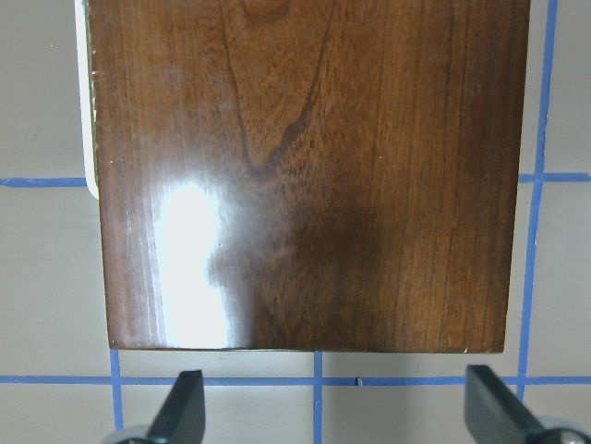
I want to know how far the spot at (493, 250) is from the camera. A rough figure will do.
It's about 0.27m away.
Camera-to-spot at (488, 122) range? A rough figure will do.
0.26m.
Distance from the spot at (405, 385) to the spot at (58, 404)? A rough figure will do.
Straight line: 0.42m.
If I'm looking through this camera, how far away is the spot at (546, 374)? A rough figure will do.
Its depth is about 0.51m.
